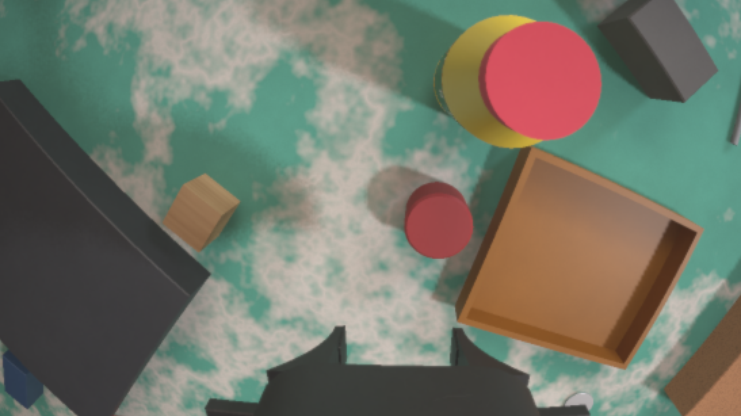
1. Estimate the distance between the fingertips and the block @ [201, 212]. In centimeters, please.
12.9
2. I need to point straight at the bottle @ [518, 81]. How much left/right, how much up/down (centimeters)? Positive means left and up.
-3.0, +9.8
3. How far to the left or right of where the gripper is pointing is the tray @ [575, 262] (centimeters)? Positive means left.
-10.4
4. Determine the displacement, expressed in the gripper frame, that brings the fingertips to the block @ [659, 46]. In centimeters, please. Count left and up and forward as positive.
-12.3, +12.6, +4.5
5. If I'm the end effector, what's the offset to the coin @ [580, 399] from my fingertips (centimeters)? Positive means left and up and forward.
-13.0, -10.8, +8.4
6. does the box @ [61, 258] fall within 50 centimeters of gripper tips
Yes
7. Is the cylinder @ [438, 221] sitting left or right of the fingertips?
right
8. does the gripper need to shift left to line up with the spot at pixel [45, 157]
Yes
